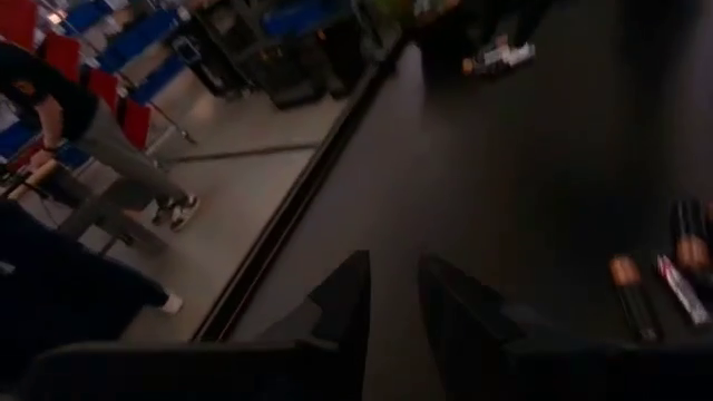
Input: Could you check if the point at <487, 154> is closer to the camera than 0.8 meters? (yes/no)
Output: yes
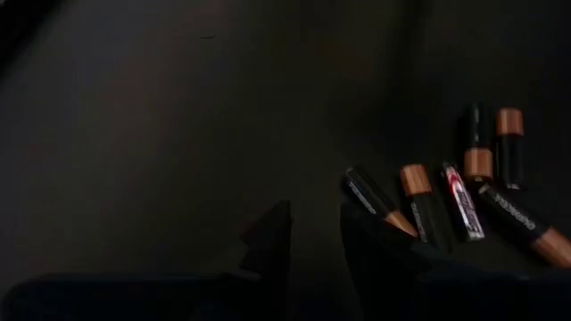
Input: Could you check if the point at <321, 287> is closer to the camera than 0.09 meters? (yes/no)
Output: no
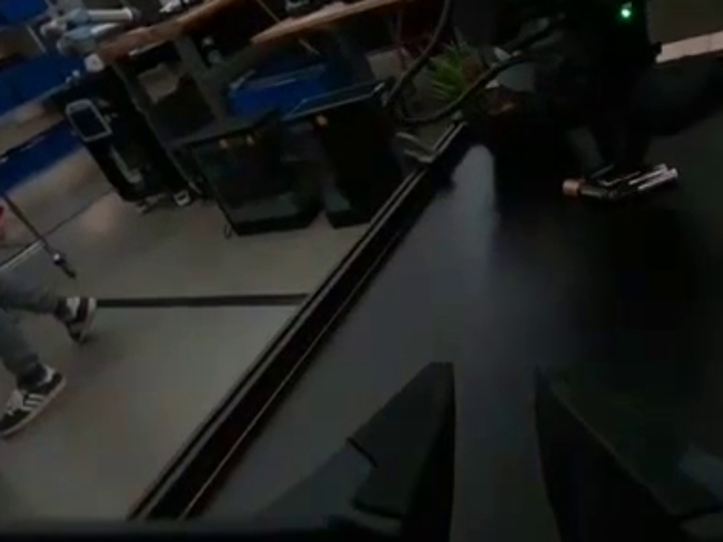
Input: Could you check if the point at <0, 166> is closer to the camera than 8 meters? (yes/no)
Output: yes
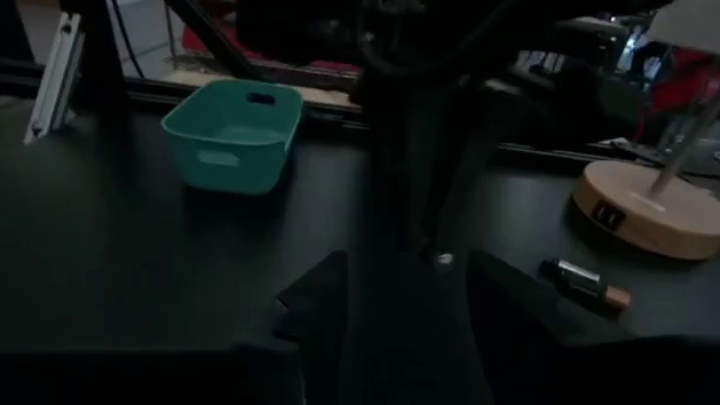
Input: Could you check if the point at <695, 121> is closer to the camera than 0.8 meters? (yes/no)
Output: yes
